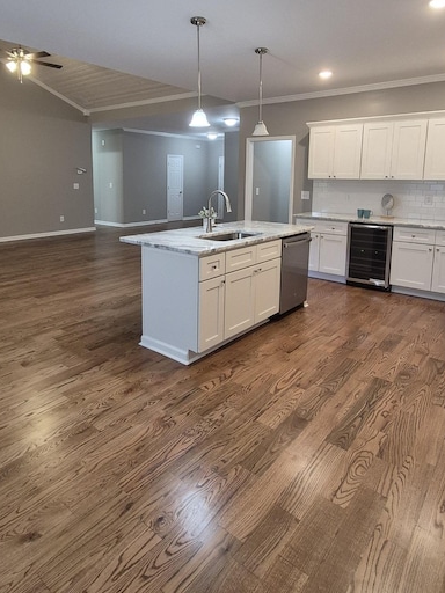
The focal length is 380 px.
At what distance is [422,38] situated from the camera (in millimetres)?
3241

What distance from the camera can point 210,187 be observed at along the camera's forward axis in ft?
41.0

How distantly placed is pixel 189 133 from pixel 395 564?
1072cm

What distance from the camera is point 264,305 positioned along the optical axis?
3.65 metres

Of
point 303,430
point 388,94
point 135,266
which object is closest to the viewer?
point 303,430

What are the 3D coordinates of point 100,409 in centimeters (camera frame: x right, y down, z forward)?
(-76, 66, 250)

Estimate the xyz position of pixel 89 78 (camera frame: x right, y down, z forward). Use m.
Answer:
(-2.53, -4.20, 6.58)

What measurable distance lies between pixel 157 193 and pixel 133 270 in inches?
213

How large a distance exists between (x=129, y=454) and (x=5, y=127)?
26.0ft

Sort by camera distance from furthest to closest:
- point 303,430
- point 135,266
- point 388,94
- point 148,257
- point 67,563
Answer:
point 135,266 > point 388,94 > point 148,257 > point 303,430 > point 67,563

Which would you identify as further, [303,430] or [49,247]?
[49,247]

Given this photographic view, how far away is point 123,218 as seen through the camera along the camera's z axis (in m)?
10.0

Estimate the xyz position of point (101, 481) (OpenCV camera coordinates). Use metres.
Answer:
(-0.58, 0.85, 1.98)

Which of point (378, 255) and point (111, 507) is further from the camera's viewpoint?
point (378, 255)

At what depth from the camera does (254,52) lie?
3690 millimetres

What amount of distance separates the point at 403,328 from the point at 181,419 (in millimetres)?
2529

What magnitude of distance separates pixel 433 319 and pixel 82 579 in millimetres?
3841

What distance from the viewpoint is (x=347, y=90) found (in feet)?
16.7

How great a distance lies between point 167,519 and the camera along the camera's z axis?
1.79 meters

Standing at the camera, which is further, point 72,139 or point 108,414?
point 72,139

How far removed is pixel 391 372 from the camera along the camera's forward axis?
9.94 ft

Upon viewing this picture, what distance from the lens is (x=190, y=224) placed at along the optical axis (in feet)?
35.8

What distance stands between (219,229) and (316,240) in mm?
2135
